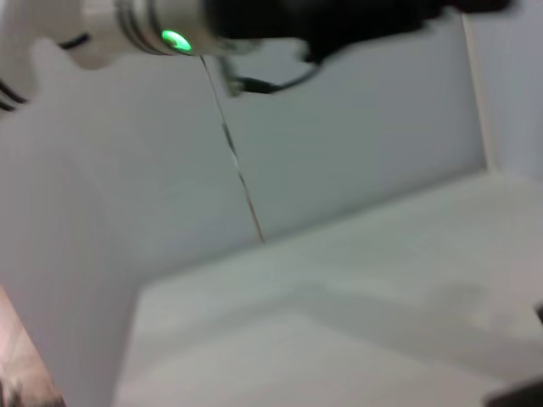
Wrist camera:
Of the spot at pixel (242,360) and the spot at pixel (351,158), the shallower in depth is the spot at pixel (242,360).
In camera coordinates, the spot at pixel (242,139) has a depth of 33.2 inches.
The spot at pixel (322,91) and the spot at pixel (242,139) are 6.2 inches apart.
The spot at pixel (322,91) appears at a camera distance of 33.7 inches.
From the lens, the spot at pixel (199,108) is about 32.0 inches away.
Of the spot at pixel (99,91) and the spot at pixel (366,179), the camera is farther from the spot at pixel (366,179).
